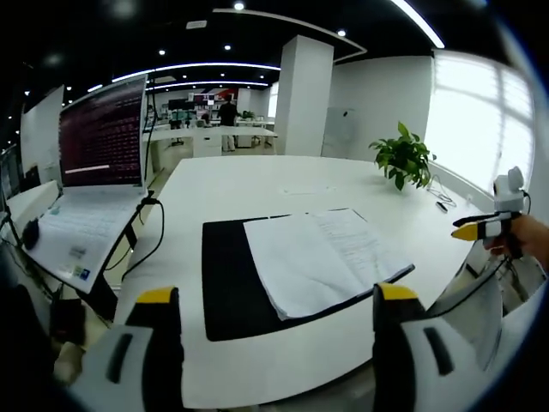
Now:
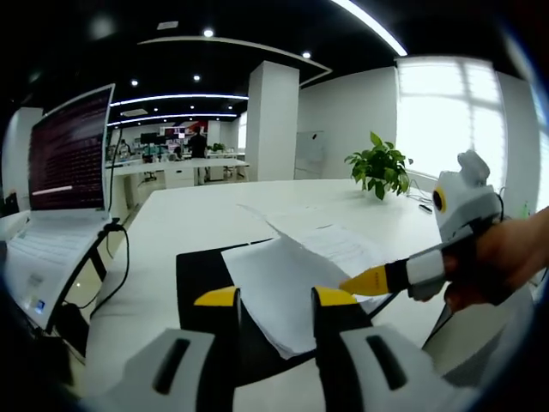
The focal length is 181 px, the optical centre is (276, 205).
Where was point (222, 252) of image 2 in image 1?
[244, 224]
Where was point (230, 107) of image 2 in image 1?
[261, 76]
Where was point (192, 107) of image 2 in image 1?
[222, 75]
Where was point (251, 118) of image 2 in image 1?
[283, 89]
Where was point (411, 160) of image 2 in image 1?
[434, 156]
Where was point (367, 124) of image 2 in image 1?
[399, 109]
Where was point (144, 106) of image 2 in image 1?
[172, 74]
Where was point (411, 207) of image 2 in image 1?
[428, 202]
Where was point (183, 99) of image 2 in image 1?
[213, 67]
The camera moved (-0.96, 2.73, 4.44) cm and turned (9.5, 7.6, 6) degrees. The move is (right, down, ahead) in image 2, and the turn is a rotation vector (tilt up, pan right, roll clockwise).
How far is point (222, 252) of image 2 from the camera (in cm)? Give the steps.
Match in image 1: (244, 224)
Lens distortion: small
With the camera's turn undone = (244, 224) rotated by (-9.5, -7.6, -6) degrees = (221, 261)
Shift in y = 261 − 252 = 9 px, too small to triangulate
Estimated depth ≈ 40.1 cm
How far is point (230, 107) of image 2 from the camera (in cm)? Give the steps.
Match in image 1: (261, 76)
Lens distortion: too large to triangulate
Estimated depth ≈ 608.1 cm
